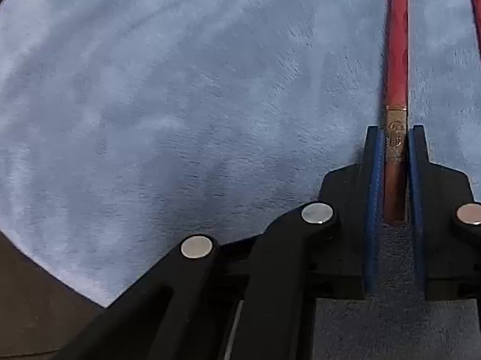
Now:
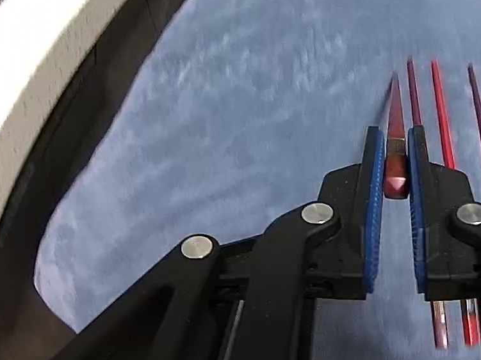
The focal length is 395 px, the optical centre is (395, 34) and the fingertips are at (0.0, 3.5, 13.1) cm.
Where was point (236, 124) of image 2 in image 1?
out of view
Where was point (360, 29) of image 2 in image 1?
out of view
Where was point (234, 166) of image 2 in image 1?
out of view
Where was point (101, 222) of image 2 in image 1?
[19, 29]
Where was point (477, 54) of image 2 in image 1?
out of view
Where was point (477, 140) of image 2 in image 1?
out of view
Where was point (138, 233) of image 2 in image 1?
[60, 32]
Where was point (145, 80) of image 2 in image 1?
out of view
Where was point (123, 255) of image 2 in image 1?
[36, 65]
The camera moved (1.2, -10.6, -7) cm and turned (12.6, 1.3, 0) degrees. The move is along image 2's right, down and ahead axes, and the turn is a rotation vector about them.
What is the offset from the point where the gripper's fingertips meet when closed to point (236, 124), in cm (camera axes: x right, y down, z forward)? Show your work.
Match in image 1: out of view, so can't triangulate
Estimated depth ≈ 27.8 cm
Right of the camera ≈ -12.1 cm
Down from the camera ≈ 6.9 cm
Offset = (right, down, depth) - fingertips = (-12.1, 6.9, 27.8) - (0.0, 3.5, 13.1) = (-12.1, 3.4, 14.7) cm
Would the fingertips close on that exact spot? no
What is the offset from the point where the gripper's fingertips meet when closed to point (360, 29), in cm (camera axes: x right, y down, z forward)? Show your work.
Match in image 1: out of view, so can't triangulate
Estimated depth ≈ 37.2 cm
Right of the camera = (x - centre x) * depth / focal length = (360 - 395) * 37.2 / 395 = -3.3 cm
Down from the camera = (y - centre y) * depth / focal length = (29 - 34) * 37.2 / 395 = -0.5 cm
Offset = (right, down, depth) - fingertips = (-3.3, -0.5, 37.2) - (0.0, 3.5, 13.1) = (-3.3, -4.0, 24.1) cm
Would the fingertips close on that exact spot? no
